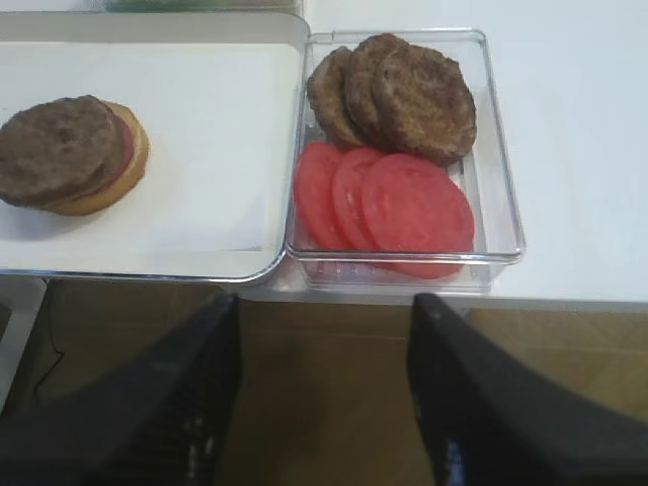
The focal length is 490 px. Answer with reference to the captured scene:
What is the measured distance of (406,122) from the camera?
0.32 m

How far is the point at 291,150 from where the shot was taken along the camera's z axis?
1.237ft

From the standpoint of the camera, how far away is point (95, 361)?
1.16m

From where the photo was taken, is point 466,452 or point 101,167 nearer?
point 466,452

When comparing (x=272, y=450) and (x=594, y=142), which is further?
(x=272, y=450)

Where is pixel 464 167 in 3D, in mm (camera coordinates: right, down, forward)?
(100, -44, 361)

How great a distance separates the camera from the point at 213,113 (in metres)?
0.40

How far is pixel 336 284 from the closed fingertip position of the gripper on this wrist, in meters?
0.20

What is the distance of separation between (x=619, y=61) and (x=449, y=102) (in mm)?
171

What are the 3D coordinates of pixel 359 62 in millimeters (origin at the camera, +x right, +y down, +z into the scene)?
(22, -110, 328)

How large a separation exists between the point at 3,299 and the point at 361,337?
84.6cm

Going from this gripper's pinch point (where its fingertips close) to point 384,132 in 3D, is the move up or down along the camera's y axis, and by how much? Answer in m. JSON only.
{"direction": "up", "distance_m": 0.088}

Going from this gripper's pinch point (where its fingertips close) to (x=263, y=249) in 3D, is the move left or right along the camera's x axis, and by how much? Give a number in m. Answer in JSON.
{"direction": "left", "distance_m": 0.042}

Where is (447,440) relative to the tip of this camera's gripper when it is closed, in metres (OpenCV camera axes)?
(0.022, 0.014, -0.031)

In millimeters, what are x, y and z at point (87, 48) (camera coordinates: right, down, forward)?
(-213, -160, 444)

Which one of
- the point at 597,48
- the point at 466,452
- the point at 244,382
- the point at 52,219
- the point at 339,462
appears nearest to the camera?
the point at 466,452

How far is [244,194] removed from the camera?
14.07 inches

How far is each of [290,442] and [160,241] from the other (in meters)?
0.87

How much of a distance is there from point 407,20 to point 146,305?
3.307 feet

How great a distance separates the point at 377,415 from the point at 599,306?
2.844 feet

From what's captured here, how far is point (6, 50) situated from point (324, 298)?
37.3 cm

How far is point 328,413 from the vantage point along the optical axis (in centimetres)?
110.3

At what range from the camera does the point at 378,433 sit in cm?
107.7

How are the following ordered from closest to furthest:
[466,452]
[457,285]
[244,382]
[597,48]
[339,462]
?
[466,452]
[457,285]
[597,48]
[339,462]
[244,382]

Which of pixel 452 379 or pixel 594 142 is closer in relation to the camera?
pixel 452 379

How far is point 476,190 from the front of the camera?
13.80 inches

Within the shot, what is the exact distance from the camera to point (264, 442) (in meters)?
1.08
